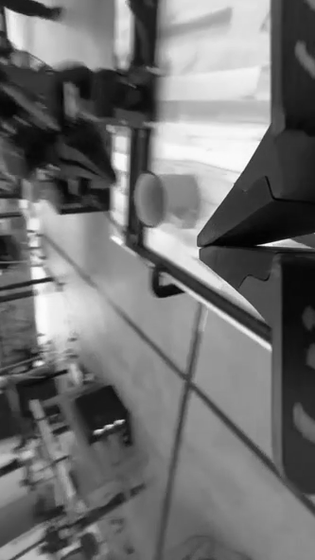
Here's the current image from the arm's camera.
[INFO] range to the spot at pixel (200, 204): 2.1 feet
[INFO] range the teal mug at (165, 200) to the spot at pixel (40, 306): 17.0 feet
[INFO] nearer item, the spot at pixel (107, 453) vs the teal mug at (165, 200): the teal mug at (165, 200)
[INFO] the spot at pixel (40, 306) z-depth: 17.4 feet
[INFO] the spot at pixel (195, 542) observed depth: 8.3 feet
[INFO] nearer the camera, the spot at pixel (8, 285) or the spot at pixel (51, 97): the spot at pixel (51, 97)
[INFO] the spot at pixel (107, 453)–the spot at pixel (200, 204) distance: 11.5 feet
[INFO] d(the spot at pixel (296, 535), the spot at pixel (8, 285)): 15.0 feet
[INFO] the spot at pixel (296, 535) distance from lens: 5.6 feet
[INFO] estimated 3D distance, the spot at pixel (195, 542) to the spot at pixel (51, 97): 10.7 feet
